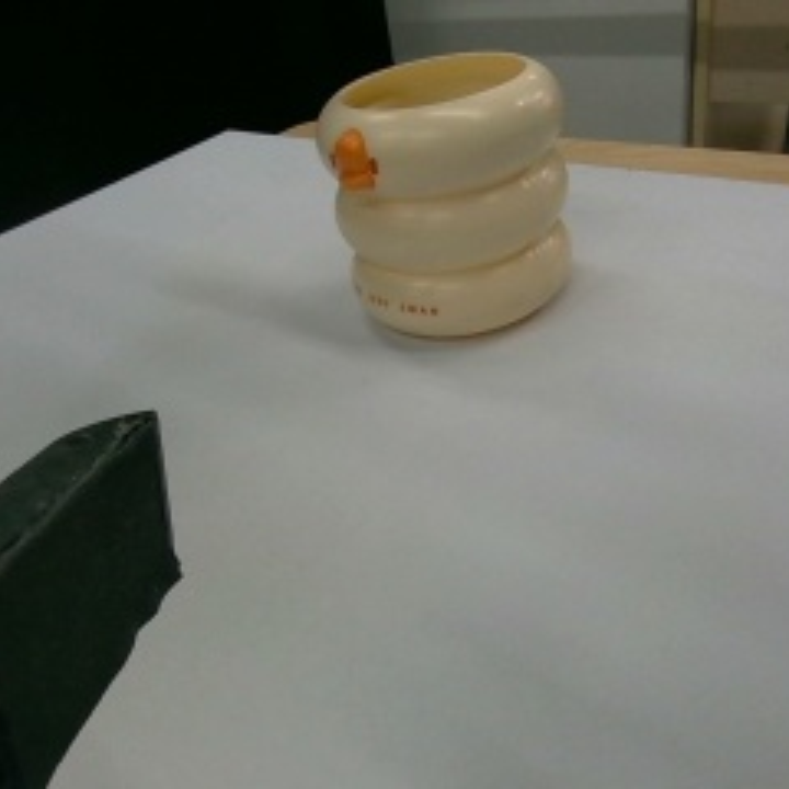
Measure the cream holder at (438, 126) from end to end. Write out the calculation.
Real size ≈ 12.8 cm
Opposite edges: (435, 56), (457, 334)
Apparent size = sqrt((457 - 435)^2 + (334 - 56)^2) = 279 px
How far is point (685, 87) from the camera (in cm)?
137.3
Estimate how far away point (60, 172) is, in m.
0.913
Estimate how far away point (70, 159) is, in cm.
91.8
